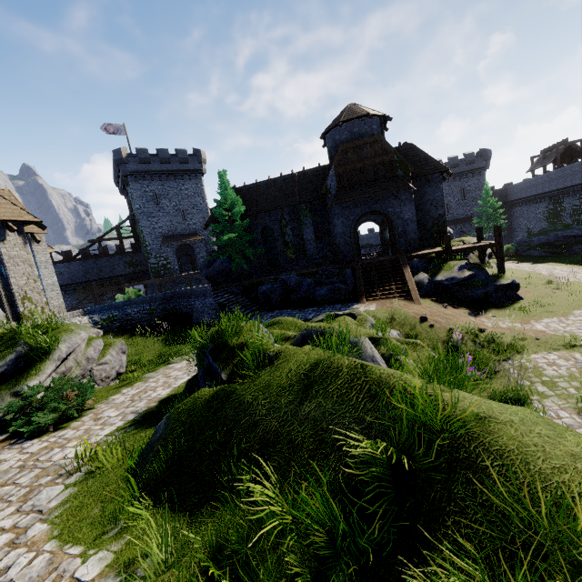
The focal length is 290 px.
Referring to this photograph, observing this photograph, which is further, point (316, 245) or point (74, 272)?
point (74, 272)

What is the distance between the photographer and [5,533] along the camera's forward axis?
13.0 ft

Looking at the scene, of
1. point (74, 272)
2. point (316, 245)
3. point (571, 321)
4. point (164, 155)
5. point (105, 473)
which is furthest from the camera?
point (164, 155)

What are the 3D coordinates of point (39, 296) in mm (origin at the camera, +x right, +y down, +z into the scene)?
(-13494, 268, 15617)

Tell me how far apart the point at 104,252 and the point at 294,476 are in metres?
44.3

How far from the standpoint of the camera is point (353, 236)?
23.2 metres

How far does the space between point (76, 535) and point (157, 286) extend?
121ft

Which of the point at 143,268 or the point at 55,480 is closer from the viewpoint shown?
the point at 55,480

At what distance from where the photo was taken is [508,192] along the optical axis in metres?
51.2

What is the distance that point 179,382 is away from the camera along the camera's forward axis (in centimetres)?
922

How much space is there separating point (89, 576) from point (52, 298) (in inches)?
823

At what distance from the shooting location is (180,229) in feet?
137

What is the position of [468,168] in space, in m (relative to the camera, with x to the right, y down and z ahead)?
(30.87, -21.24, 50.53)

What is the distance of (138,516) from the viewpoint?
3867 mm

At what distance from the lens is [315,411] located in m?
3.98

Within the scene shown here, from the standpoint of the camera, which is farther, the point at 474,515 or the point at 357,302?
the point at 357,302

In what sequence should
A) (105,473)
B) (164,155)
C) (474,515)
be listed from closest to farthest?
(474,515), (105,473), (164,155)

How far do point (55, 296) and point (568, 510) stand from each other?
80.2 feet

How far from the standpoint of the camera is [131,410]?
297 inches

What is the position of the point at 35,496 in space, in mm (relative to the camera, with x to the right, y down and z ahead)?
(-4103, 3287, 4664)

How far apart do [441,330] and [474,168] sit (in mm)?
49477

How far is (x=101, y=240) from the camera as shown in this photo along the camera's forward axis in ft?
129

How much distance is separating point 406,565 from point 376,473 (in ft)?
2.32
